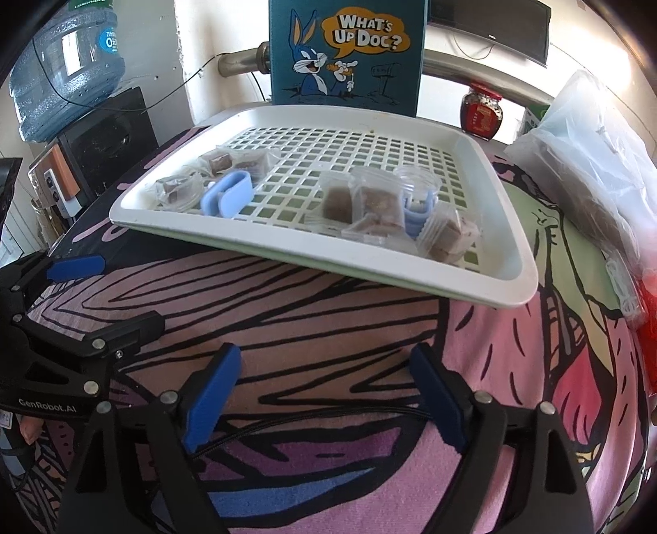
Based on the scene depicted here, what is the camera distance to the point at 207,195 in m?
0.153

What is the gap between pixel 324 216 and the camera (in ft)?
0.509

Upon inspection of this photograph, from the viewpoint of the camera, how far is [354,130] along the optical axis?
0.890ft

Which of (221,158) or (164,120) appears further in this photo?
(164,120)

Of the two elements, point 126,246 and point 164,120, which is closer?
point 126,246

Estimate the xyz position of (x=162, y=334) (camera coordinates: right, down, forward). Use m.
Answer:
(-0.097, 0.034, 0.124)

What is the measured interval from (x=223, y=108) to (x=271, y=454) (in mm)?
638

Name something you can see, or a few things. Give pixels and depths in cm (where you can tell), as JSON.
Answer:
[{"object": "water bottle", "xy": [66, 62]}, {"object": "clear plastic bag", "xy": [596, 156]}, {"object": "light blue clip", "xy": [230, 193], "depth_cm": 15.4}, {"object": "white slotted tray", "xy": [505, 284], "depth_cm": 10.1}, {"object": "red jar", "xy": [481, 111], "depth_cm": 30.5}]

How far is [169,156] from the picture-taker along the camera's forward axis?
19.9 cm

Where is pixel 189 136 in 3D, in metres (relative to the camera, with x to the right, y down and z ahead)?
(-0.221, -0.230, 0.321)

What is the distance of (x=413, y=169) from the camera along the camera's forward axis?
193mm

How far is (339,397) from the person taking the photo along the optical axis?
0.349ft

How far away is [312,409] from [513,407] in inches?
3.32

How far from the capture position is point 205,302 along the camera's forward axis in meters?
0.138

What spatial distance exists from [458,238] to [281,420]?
0.415 feet

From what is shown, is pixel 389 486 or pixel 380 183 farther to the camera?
pixel 380 183

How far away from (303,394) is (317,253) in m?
0.065

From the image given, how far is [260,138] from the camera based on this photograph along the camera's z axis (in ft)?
0.884
